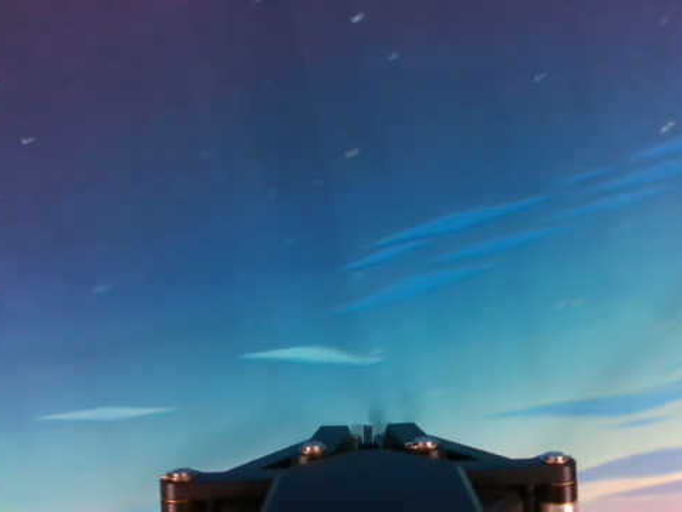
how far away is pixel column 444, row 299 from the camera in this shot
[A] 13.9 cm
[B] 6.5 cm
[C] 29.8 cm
C

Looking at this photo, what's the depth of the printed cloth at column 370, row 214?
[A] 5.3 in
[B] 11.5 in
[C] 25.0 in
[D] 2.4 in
B

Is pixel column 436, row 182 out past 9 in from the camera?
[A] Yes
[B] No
A

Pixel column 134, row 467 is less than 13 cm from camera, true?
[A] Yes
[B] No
B

